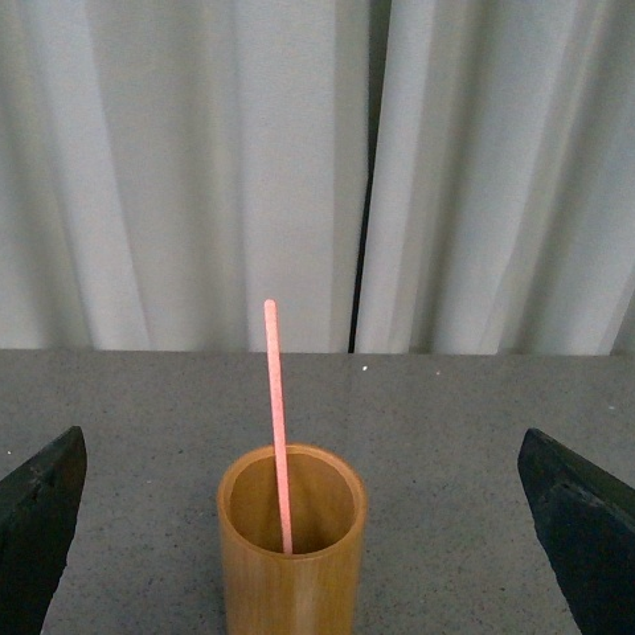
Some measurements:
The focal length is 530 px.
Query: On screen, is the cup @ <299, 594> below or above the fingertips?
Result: below
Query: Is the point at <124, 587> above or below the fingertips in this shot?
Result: below
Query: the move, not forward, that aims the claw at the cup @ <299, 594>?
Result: right by 1.7 cm and down by 18.0 cm
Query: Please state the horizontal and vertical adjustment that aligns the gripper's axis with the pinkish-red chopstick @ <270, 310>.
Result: right by 0.3 cm and down by 7.6 cm
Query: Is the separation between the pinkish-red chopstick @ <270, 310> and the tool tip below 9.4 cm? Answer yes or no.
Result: no
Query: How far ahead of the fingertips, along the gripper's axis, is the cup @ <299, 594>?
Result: approximately 8.4 cm
